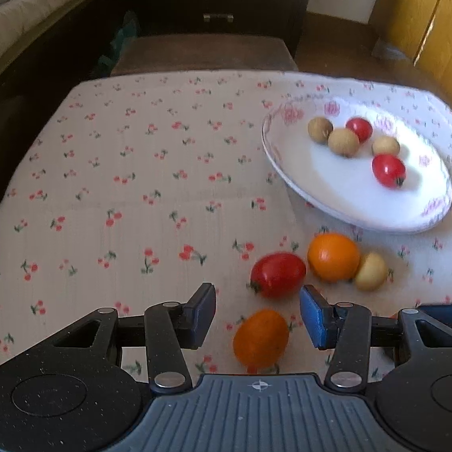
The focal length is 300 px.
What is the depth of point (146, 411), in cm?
4.9
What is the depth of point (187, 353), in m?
0.16
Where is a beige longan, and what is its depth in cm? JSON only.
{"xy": [371, 270], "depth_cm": 18.8}
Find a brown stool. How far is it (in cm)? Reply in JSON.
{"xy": [204, 52], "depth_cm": 40.0}
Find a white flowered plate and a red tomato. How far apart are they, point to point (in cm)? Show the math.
White flowered plate: pixel (274, 151), depth ≈ 23.6 cm
Red tomato: pixel (279, 273), depth ≈ 17.6 cm
Gap in the image plane ≈ 8.7 cm
Depth gap = 23.6 − 17.6 = 6.0 cm
Distance = √(gap in the image plane² + depth gap²) = √(8.7² + 6.0²) = 10.6 cm
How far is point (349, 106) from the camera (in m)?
0.30
